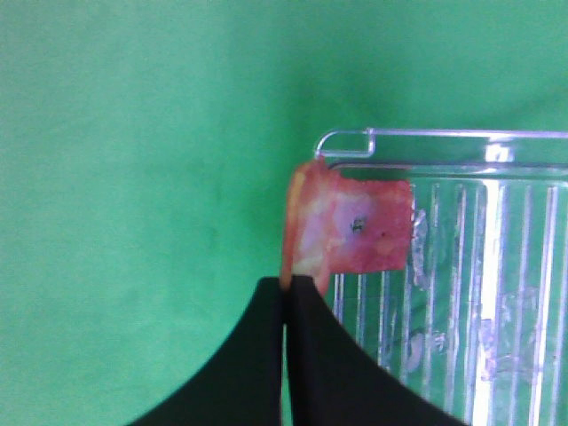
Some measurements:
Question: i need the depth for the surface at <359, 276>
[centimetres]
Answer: 21.3 centimetres

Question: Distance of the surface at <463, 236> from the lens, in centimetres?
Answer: 21.3 centimetres

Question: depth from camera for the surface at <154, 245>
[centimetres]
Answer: 21.0 centimetres

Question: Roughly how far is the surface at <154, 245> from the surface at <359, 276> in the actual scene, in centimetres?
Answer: 10.0 centimetres

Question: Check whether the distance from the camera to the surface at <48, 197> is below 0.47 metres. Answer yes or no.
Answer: yes

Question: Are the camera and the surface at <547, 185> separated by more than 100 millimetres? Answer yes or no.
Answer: yes

